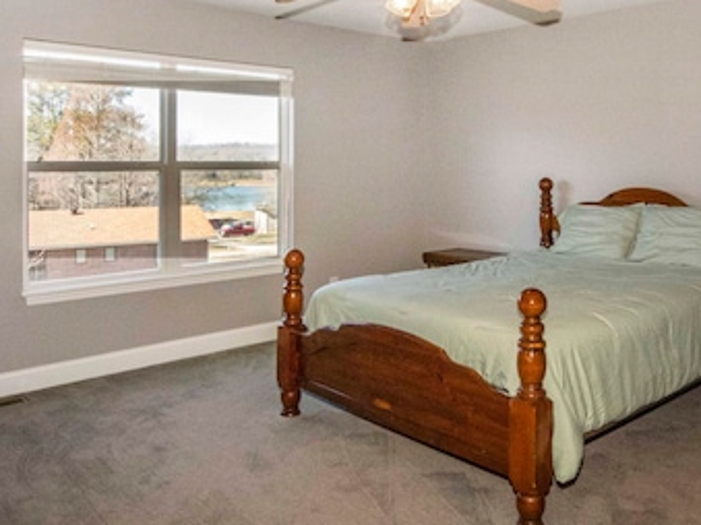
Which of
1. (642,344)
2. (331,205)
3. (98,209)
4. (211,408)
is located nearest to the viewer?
(642,344)

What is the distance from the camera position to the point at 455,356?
9.39 ft

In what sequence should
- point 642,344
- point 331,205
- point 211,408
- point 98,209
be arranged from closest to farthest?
point 642,344, point 211,408, point 98,209, point 331,205

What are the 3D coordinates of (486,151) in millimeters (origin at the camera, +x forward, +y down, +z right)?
(5627, -851, 1060)

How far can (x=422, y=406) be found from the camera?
2997 mm

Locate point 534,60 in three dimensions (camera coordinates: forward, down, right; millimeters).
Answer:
(5228, -1445, 1328)

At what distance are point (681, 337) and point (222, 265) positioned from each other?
9.91ft

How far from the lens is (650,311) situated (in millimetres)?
3047

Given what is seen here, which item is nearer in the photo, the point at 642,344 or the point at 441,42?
the point at 642,344

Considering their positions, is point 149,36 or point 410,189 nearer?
point 149,36

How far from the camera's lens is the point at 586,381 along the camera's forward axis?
2653mm

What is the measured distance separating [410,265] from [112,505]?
3631 mm

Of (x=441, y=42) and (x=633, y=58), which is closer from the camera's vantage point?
(x=633, y=58)

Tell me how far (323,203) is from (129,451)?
2590mm

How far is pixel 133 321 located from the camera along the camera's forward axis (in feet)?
15.4

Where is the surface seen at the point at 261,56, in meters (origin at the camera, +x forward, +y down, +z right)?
(5.04, -1.37, -0.58)

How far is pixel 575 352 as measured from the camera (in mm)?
2651

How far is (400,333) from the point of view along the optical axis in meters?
3.10

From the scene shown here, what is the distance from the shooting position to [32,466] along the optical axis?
321cm

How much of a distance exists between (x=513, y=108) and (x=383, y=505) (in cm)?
354

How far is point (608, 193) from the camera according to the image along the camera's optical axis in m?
4.82

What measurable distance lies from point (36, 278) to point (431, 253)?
269 cm

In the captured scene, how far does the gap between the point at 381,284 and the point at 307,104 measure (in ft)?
6.93
